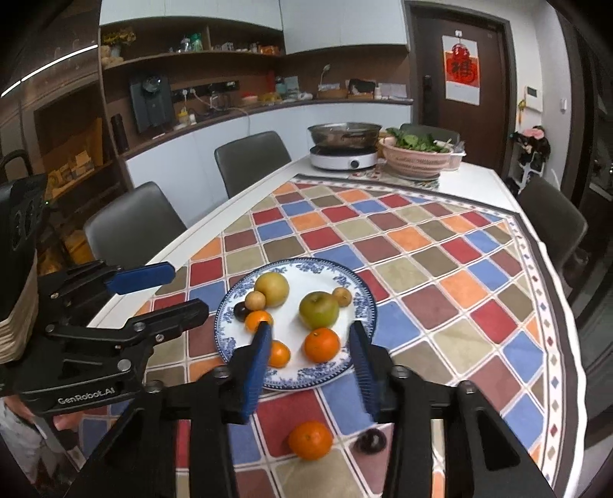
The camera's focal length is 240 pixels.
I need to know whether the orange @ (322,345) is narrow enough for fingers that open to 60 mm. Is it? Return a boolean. True
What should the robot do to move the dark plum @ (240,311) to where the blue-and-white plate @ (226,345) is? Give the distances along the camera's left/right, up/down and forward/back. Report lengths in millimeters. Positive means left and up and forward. +13, -39, -27
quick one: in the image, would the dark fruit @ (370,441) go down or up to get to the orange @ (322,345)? up
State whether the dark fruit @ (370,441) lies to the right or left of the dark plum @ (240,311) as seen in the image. right
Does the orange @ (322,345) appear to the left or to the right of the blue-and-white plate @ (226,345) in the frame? right
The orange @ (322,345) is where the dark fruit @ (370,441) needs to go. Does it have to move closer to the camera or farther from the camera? farther
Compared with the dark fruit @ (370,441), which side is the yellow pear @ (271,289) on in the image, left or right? left
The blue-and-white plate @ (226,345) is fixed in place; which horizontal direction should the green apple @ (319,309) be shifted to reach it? left
